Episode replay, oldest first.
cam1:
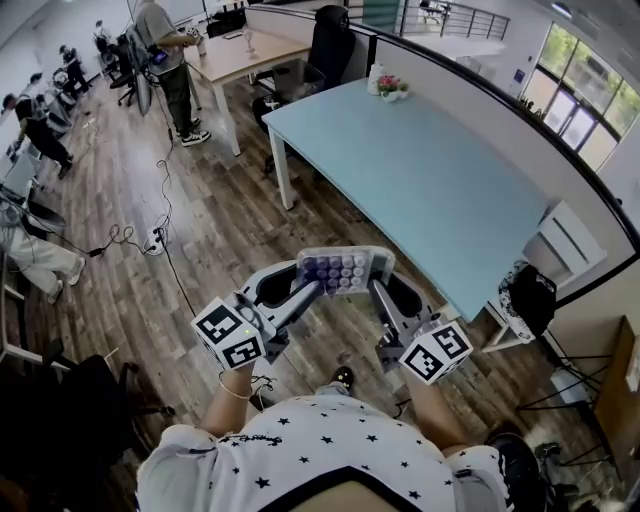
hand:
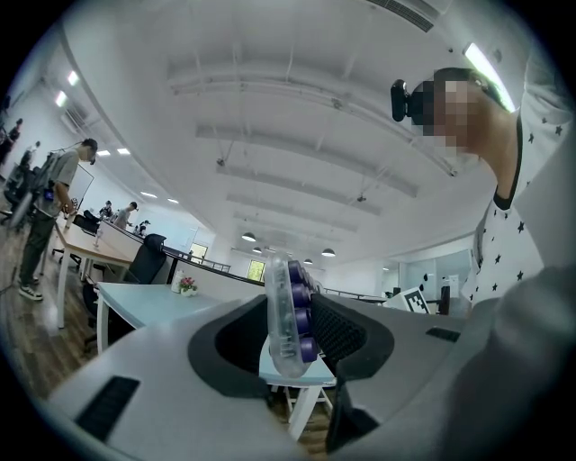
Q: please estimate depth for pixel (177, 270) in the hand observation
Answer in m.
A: It's roughly 1.10 meters from the lens.
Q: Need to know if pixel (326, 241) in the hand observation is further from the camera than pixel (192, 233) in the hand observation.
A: yep
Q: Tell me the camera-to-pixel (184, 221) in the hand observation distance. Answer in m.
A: It's 5.06 meters away.
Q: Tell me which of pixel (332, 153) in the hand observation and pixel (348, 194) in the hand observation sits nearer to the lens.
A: Pixel (332, 153) in the hand observation sits closer.
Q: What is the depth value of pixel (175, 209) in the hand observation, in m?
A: I'd say 4.92 meters.
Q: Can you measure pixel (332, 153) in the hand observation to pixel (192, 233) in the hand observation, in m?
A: 5.84 meters
